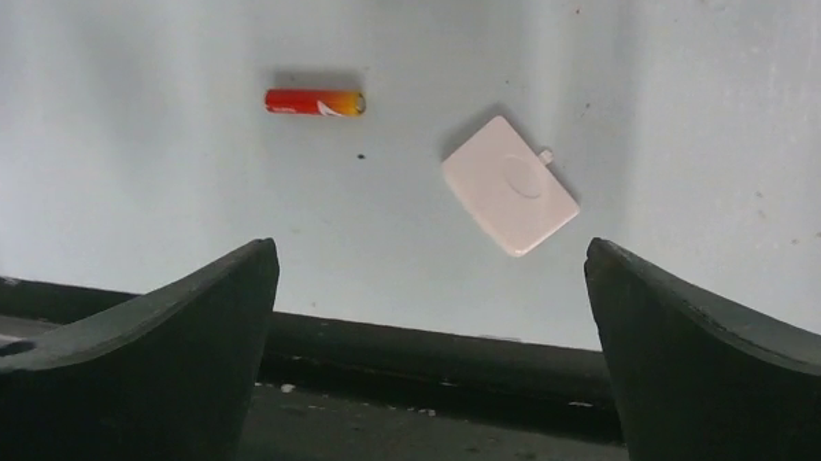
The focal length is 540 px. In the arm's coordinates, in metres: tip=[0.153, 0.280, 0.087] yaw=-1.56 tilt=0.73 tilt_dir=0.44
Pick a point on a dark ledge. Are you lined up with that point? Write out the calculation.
Dark ledge: pixel (429, 342)
Spot straight below the gripper: (496, 196)
Error right in the picture ≈ -0.036 m
Error up in the picture ≈ -0.082 m
Picture right, in the arm's axes = (cos(yaw), sin(yaw)) = (cos(-1.56), sin(-1.56)) = (0.011, -1.000)
Picture up, in the arm's axes = (-sin(yaw), cos(yaw)) = (1.000, 0.011)
Move = error right * picture right + error up * picture up = -0.036 * (0.011, -1.000) + (-0.082) * (1.000, 0.011) = (-0.082, 0.035) m
Target = tip + move = (0.153, 0.280) + (-0.082, 0.035) = (0.071, 0.315) m
Length of the move = sqrt((-0.082)^2 + 0.035^2) = 0.089 m
Lined up (within 0.02 m)? 0.089 >= 0.02, so no
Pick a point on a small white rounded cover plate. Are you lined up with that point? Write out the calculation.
Small white rounded cover plate: pixel (510, 184)
Spot straight below the gripper: (496, 196)
Error right in the picture ≈ 0.006 m
Error up in the picture ≈ 0.005 m
Picture right, in the arm's axes = (cos(yaw), sin(yaw)) = (cos(-1.56), sin(-1.56)) = (0.011, -1.000)
Picture up, in the arm's axes = (-sin(yaw), cos(yaw)) = (1.000, 0.011)
Move = error right * picture right + error up * picture up = 0.006 * (0.011, -1.000) + 0.005 * (1.000, 0.011) = (0.005, -0.006) m
Target = tip + move = (0.153, 0.280) + (0.005, -0.006) = (0.158, 0.274) m
Length of the move = sqrt(0.005^2 + (-0.006)^2) = 0.008 m
Lined up (within 0.02 m)? 0.008 < 0.02, so yes
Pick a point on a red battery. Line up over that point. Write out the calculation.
Red battery: pixel (315, 102)
Spot straight below the gripper: (496, 196)
Error right in the picture ≈ -0.073 m
Error up in the picture ≈ 0.037 m
Picture right, in the arm's axes = (cos(yaw), sin(yaw)) = (cos(-1.56), sin(-1.56)) = (0.011, -1.000)
Picture up, in the arm's axes = (-sin(yaw), cos(yaw)) = (1.000, 0.011)
Move = error right * picture right + error up * picture up = -0.073 * (0.011, -1.000) + 0.037 * (1.000, 0.011) = (0.036, 0.073) m
Target = tip + move = (0.153, 0.280) + (0.036, 0.073) = (0.189, 0.353) m
Length of the move = sqrt(0.036^2 + 0.073^2) = 0.081 m
Lined up before the move (within 0.02 m)? 0.081 >= 0.02, so no
